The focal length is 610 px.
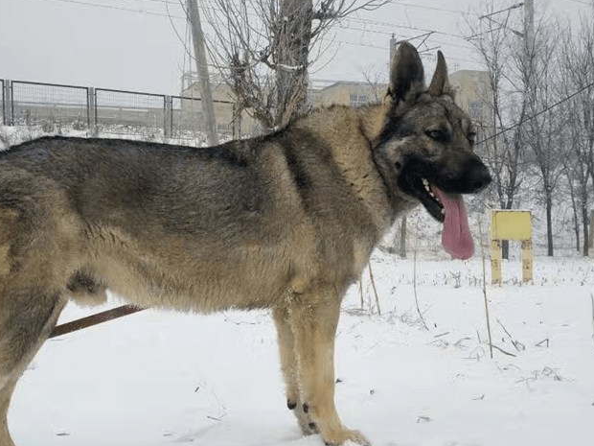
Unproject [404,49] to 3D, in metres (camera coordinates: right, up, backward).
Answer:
(0.60, 0.98, -3.60)

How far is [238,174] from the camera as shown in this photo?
342cm

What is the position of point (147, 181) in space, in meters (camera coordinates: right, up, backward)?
(-0.78, 0.22, -3.14)

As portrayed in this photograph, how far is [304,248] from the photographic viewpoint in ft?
11.2

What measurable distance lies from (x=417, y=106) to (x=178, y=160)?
1400mm

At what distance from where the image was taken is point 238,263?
330 centimetres

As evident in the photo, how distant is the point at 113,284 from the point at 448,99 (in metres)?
2.21

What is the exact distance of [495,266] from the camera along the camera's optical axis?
13.4 metres

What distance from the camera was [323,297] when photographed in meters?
3.41

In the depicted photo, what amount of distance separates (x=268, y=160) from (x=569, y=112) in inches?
1227

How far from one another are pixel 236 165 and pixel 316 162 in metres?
0.48

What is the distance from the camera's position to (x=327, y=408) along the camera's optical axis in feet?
10.9

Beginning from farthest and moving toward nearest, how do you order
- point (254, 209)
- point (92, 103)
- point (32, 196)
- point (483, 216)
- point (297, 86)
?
point (483, 216) > point (92, 103) > point (297, 86) > point (254, 209) > point (32, 196)

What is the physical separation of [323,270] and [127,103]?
2710 centimetres

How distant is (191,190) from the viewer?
324 cm

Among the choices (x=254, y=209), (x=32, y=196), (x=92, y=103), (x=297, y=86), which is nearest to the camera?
(x=32, y=196)

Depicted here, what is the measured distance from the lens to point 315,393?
3.36 m

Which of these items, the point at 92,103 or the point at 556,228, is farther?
the point at 556,228

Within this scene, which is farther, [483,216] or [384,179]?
[483,216]

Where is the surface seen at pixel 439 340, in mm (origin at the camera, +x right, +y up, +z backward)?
(1439, -1202, -6294)

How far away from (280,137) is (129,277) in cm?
127

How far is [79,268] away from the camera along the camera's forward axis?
2.93 m
